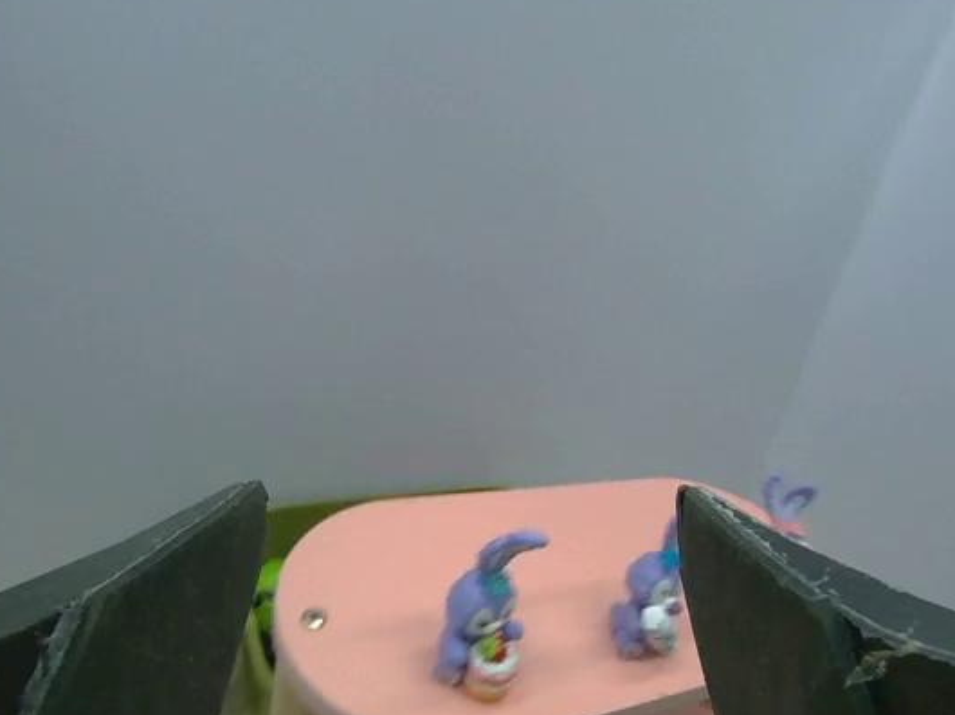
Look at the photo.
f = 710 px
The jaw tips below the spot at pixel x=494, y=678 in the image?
no

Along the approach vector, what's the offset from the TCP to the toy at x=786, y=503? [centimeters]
16.6

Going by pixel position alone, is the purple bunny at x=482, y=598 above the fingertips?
no

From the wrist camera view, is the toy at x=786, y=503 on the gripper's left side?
no

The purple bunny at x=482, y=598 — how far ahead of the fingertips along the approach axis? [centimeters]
6.6

